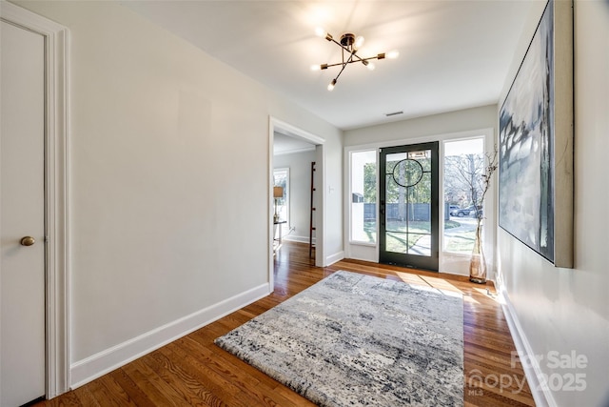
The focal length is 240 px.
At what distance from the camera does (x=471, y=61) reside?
243 centimetres

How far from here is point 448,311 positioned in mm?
2561

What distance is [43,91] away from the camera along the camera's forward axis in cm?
144

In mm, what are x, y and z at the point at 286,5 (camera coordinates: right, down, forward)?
(-125, -1407, 1729)

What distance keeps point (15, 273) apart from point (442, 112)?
491 cm

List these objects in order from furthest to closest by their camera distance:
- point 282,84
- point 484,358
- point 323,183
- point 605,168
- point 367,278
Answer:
point 323,183
point 367,278
point 282,84
point 484,358
point 605,168

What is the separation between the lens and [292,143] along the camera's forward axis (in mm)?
5820

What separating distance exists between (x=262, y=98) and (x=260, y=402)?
285 cm

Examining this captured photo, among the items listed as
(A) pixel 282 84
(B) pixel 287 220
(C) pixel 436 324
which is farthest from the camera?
(B) pixel 287 220

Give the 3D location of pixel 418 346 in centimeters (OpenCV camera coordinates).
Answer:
(92, 116, 198)

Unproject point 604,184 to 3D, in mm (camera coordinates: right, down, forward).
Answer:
(1020, -65, 826)

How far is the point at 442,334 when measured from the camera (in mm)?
2145

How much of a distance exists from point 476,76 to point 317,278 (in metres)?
3.21

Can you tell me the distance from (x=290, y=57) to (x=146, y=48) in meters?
1.22

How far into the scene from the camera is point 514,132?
190 centimetres

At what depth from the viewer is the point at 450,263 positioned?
3.88 meters

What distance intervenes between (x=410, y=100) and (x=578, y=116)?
2605mm

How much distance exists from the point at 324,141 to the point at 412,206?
1868 mm

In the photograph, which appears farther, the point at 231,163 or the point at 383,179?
the point at 383,179

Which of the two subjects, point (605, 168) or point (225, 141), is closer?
point (605, 168)

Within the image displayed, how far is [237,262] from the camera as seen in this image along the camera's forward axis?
2.66 meters

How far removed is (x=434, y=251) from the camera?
4000 mm

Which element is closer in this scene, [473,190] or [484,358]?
[484,358]
